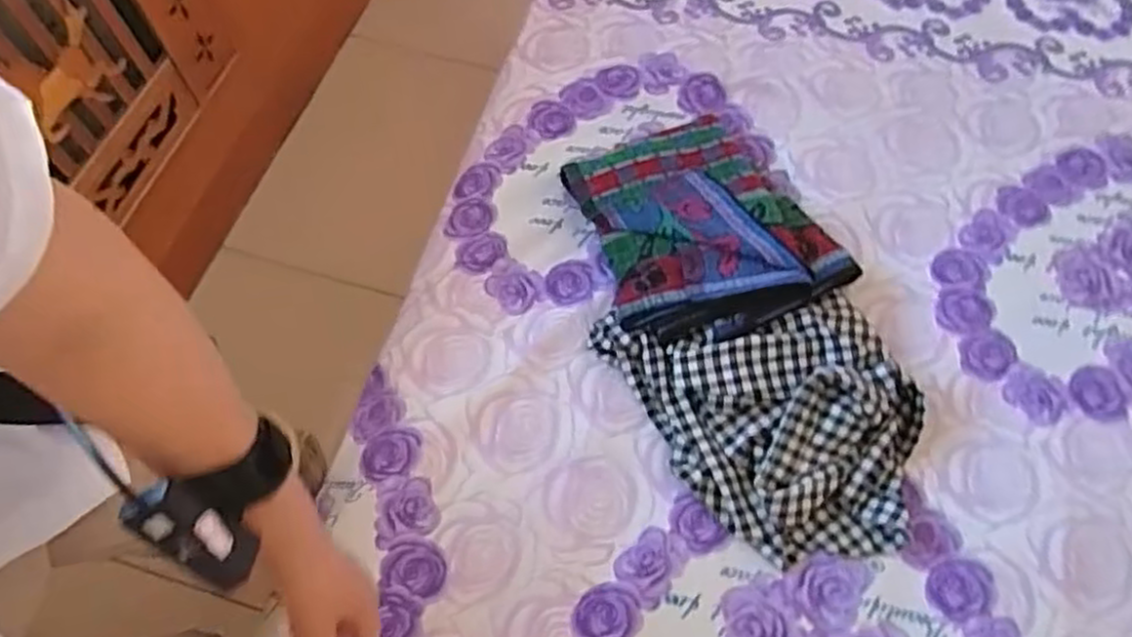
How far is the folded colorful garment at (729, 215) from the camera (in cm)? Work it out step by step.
Edge pixels: (618, 322), (830, 236)
Actual size ~ 28.3 cm
Size in pixels = sqrt((830 - 618)**2 + (322 - 236)**2) = 229 px
Focal length ~ 750 px
Depth = focal length * actual size / size in pixels = 750 * 28.3 / 229 = 92.7 cm
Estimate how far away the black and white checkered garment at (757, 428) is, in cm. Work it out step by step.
Edge pixels: (636, 395), (924, 395)
Actual size ~ 32.0 cm
Size in pixels = 924 - 636 = 288 px
Depth = focal length * actual size / size in pixels = 750 * 32.0 / 288 = 83.3 cm
